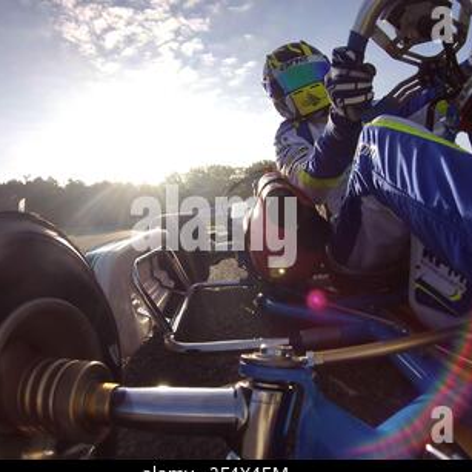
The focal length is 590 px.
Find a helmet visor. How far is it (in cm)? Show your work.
Location: (302, 76)
Endpoints: (279, 83), (329, 66)
Size in pixels = √((329 − 279)² + (83 − 66)²) = 53 px
True size ≈ 18.2 cm
Depth = focal length × true size / size in pixels = 590 × 18.2 / 53 = 202.6 cm
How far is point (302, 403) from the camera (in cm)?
89.4
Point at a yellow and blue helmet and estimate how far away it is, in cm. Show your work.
Location: (297, 80)
Endpoints: (291, 43), (303, 117)
Size in pixels = √((303 − 291)² + (117 − 43)²) = 75 px
True size ≈ 25.7 cm
Depth = focal length × true size / size in pixels = 590 × 25.7 / 75 = 202.2 cm
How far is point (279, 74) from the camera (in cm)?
203.9
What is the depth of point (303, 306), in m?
1.579
